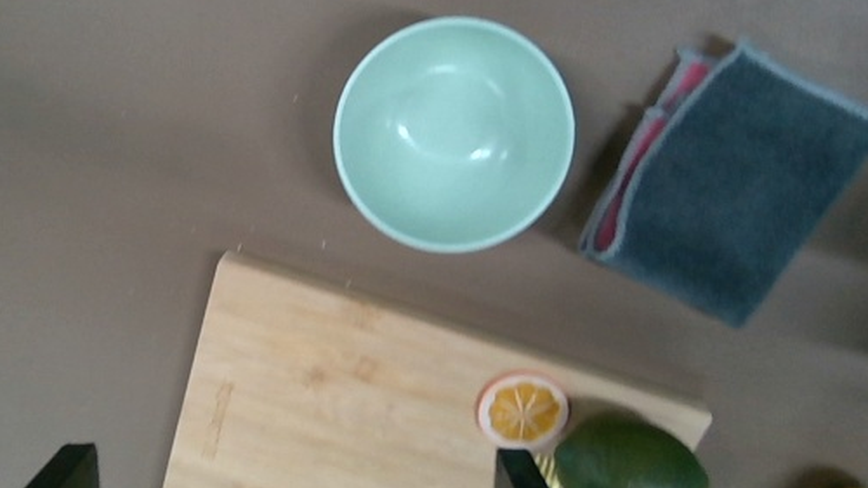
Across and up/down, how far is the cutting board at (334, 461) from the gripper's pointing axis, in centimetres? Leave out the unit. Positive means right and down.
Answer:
[+0.4, +14.2]
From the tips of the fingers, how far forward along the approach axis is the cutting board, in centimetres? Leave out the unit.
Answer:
28.8
